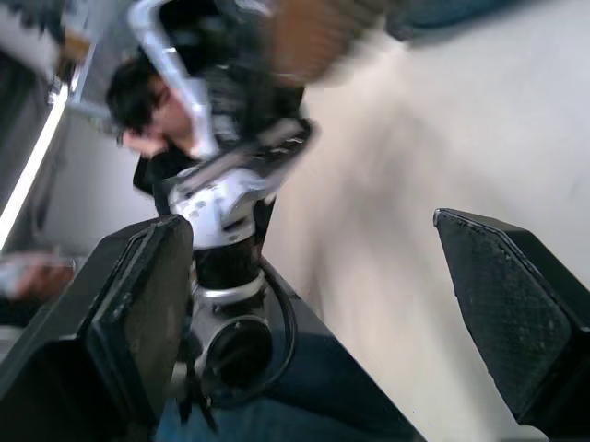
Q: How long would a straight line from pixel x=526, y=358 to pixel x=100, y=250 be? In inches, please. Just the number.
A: 3.3
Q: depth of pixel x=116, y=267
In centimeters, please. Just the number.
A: 6.4
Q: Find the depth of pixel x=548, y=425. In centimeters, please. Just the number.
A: 6.1
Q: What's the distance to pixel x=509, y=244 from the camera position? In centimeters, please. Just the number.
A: 6.8
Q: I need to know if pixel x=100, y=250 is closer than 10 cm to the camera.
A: yes
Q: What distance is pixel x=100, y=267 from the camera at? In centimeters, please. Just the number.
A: 6.4
